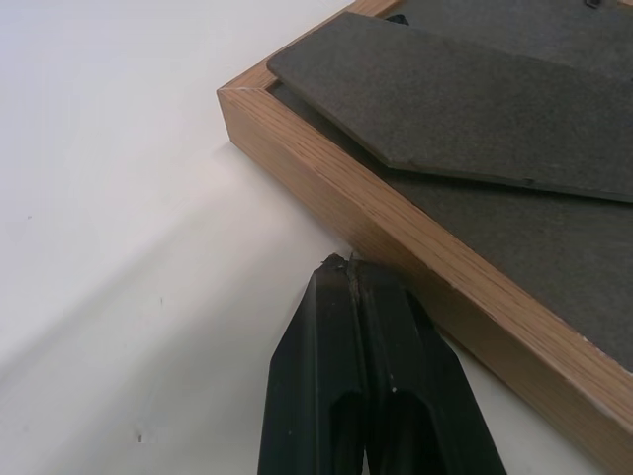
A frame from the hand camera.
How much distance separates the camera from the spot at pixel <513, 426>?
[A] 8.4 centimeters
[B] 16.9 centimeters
[A] 8.4 centimeters
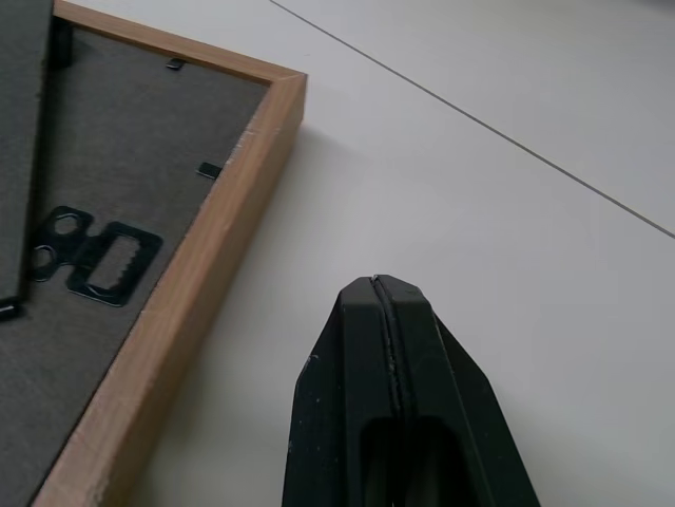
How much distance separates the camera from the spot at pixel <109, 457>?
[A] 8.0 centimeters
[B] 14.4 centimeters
[A] 8.0 centimeters
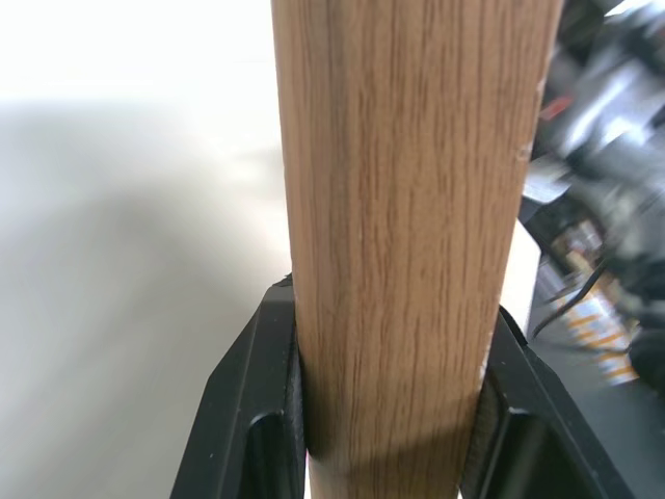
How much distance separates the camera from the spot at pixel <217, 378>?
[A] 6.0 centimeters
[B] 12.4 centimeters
[A] 6.0 centimeters
